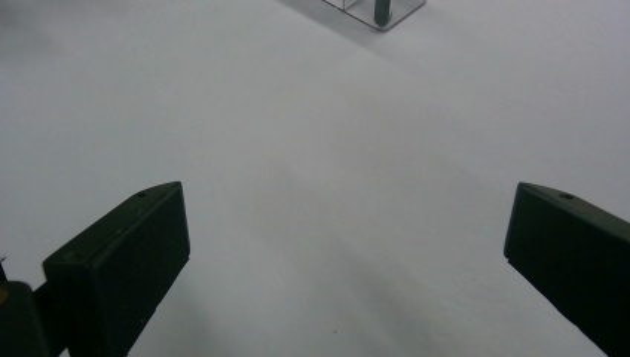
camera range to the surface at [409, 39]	10 in
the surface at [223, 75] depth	10 in
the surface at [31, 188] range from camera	8 in
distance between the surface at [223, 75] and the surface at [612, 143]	10 in
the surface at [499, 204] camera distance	7 in
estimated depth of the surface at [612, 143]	7 in
